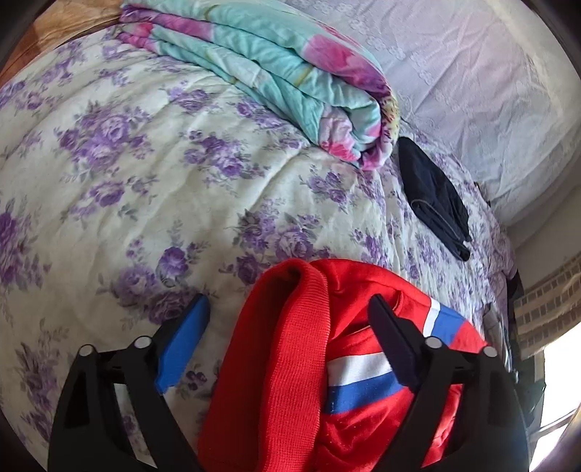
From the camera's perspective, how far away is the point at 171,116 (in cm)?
13.7

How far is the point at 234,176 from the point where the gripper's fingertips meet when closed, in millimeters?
88

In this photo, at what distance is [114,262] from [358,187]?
0.732 ft

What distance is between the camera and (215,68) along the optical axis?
185 millimetres

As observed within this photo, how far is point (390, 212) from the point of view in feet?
0.89

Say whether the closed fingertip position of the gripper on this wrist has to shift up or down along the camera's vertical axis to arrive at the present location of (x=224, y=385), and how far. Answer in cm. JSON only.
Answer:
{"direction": "down", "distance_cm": 2.9}

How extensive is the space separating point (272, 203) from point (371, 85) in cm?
17.2

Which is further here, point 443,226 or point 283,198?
point 443,226

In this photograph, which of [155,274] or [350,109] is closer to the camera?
[155,274]

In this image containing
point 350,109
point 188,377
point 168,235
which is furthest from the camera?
point 350,109

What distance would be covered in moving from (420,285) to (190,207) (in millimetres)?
272

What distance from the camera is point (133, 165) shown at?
0.11 metres

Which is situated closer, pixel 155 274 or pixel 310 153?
pixel 155 274

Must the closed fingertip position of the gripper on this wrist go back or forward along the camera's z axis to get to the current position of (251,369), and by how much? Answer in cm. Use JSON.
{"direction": "back", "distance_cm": 4.6}

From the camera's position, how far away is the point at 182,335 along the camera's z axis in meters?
0.08

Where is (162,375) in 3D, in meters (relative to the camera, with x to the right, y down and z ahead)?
(-0.044, 0.048, 0.058)

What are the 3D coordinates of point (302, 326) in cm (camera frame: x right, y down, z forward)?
(0.6, 3.9, 9.4)

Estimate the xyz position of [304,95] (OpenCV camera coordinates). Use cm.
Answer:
(1.8, -15.6, 20.7)

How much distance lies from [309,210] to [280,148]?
2.58 inches

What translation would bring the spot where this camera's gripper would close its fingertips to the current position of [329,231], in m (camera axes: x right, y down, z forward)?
(0.032, -0.041, 0.039)

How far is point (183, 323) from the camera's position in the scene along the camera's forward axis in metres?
0.08

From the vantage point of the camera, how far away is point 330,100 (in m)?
0.20

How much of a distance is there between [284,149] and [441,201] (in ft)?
1.34

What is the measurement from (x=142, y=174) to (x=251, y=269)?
0.289ft

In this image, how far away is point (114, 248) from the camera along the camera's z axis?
0.09 meters

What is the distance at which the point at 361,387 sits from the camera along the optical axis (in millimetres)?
102

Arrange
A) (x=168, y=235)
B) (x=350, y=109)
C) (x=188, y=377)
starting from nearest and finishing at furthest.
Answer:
(x=188, y=377) → (x=168, y=235) → (x=350, y=109)
